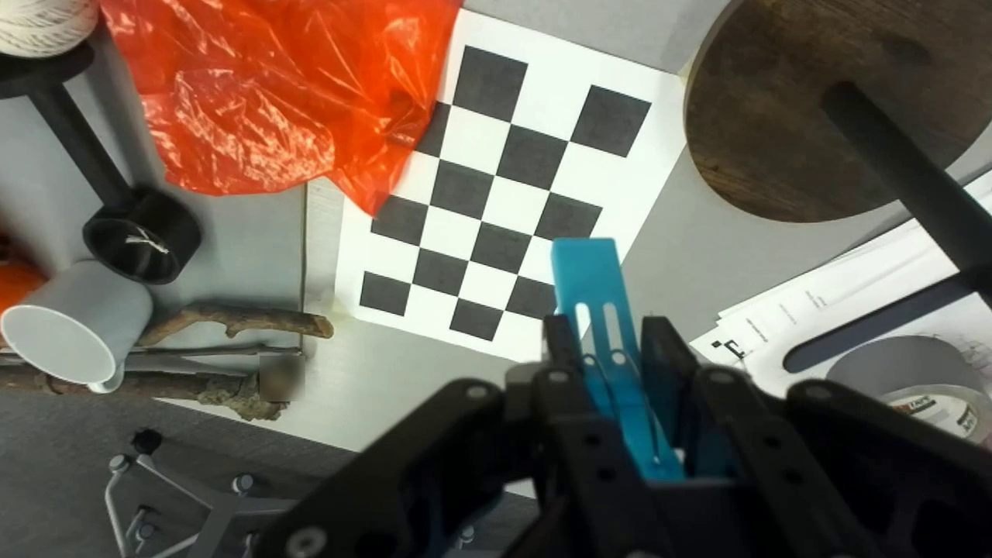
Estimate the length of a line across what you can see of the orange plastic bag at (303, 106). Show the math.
True size ≈ 18.9 cm
Opposite edges: (144, 106), (432, 106)
Size in the image = 432 − 144 = 288 px
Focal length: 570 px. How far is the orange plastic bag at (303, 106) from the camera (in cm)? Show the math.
Depth = focal length × true size / size in the image = 570 × 18.9 / 288 = 37.4 cm
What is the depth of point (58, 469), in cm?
242.3
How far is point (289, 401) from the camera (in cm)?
60.5
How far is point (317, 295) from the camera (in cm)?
49.7
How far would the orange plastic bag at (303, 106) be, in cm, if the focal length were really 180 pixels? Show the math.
Depth = focal length × true size / size in the image = 180 × 18.9 / 288 = 11.8 cm
